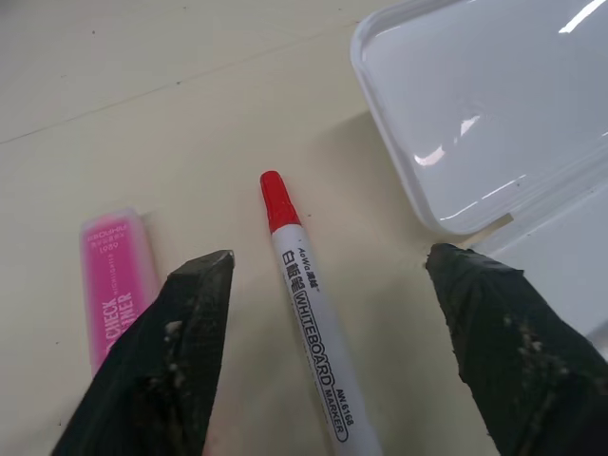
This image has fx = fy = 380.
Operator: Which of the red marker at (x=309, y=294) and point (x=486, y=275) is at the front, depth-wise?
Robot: Point (x=486, y=275).
